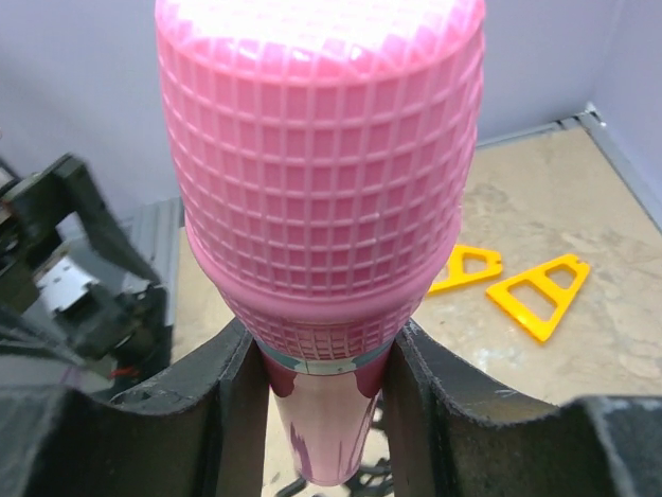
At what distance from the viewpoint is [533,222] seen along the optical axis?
2.193 ft

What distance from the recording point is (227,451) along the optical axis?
3.07 inches

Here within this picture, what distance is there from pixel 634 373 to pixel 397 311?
57.0 cm

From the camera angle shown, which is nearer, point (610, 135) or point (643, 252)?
point (643, 252)

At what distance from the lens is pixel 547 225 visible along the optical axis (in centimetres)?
66.1

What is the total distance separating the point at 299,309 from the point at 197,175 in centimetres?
2.8

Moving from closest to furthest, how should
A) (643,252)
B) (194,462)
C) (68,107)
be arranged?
(194,462) → (643,252) → (68,107)

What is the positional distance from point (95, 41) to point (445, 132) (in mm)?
672

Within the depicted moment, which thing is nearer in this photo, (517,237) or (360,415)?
(360,415)

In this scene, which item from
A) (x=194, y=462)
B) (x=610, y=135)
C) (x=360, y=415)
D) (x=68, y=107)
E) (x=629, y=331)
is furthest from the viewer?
(x=610, y=135)

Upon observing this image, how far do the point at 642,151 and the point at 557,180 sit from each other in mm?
125

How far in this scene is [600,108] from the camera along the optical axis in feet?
2.515

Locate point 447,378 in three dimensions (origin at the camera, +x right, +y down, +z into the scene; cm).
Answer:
(2.1, 2.4, 8.3)

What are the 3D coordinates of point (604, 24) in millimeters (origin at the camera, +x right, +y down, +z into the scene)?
(408, -333, 683)

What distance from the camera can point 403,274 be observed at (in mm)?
79

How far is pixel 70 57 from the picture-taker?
1.990ft

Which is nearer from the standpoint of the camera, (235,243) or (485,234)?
(235,243)

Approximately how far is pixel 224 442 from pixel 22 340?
0.337 m

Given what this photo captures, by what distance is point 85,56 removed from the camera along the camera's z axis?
61.0cm

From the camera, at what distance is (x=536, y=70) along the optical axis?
28.70 inches

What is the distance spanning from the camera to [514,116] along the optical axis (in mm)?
797

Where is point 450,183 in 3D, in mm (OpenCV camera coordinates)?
(19, -10, 73)

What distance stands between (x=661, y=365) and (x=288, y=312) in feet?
1.981
